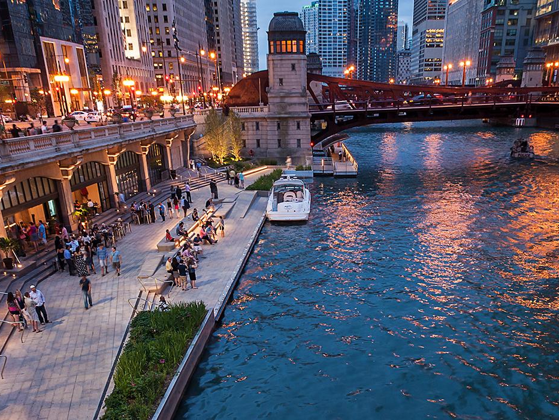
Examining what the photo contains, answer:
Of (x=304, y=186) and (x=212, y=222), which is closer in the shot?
(x=212, y=222)

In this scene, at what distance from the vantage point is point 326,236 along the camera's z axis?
1162 inches

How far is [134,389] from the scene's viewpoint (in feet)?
43.5

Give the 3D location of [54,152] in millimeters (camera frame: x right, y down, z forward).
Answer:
(-10973, -2880, 24153)

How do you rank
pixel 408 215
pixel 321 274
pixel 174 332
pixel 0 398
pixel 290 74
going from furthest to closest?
pixel 290 74 → pixel 408 215 → pixel 321 274 → pixel 174 332 → pixel 0 398

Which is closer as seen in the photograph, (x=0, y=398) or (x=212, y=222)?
(x=0, y=398)

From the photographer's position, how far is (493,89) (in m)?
52.3

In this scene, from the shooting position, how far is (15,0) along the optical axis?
205 feet

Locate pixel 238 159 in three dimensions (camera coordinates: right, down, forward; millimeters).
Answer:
(-4326, -6034, 53932)

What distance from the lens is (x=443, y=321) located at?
18.0 m

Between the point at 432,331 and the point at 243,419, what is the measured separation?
8.26 m

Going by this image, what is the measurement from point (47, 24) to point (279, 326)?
6831 cm

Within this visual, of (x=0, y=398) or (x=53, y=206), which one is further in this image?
(x=53, y=206)

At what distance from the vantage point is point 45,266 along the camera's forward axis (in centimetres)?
2342

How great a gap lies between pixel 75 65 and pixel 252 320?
72147mm

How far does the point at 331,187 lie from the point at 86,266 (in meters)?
27.6

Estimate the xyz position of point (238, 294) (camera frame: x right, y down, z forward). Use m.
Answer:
(-1.76, 4.00, 21.55)

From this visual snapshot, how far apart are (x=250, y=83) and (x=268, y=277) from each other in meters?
40.3

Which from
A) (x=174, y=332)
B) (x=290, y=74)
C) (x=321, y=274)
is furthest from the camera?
(x=290, y=74)

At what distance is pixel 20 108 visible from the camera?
2496 inches

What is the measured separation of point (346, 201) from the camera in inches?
1539

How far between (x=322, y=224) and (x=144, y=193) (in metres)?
15.6

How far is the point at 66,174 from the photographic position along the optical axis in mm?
26479
